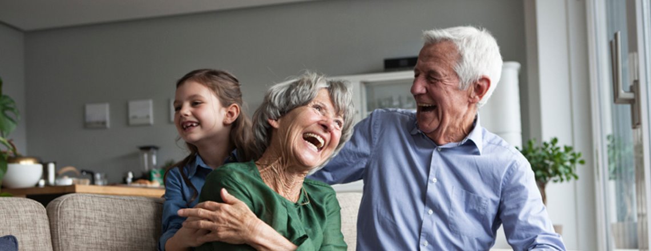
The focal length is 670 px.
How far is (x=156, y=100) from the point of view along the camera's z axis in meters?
7.70

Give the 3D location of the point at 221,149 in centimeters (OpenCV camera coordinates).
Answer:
(-34, 8, 217)

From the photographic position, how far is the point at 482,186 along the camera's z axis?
194 cm

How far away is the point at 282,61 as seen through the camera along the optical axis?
24.3 ft

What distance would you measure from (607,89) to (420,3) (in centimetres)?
294

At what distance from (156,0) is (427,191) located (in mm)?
5691

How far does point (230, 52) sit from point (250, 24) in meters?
0.38

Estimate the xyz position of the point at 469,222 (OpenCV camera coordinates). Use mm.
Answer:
(416, 279, 1931)

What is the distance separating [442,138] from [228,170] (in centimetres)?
75

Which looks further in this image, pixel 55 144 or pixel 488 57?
pixel 55 144

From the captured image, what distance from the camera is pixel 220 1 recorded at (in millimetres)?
7191

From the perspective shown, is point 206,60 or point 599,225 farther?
point 206,60

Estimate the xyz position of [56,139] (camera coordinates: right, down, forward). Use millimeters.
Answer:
(-3262, 169, 8102)

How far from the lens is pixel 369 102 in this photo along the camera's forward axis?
6.59 m

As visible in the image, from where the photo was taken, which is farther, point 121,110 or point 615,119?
point 121,110

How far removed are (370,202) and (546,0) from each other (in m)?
4.75

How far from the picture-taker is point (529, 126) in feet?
21.6

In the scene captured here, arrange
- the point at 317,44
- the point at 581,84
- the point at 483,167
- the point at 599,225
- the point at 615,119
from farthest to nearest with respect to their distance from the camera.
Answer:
1. the point at 317,44
2. the point at 581,84
3. the point at 599,225
4. the point at 615,119
5. the point at 483,167

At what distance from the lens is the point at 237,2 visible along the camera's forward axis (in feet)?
23.8

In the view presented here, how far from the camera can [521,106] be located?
21.9 ft

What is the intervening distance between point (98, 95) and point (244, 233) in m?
7.08

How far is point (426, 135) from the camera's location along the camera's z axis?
204 centimetres

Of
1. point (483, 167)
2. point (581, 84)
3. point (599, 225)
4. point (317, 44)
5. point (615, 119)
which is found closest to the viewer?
point (483, 167)
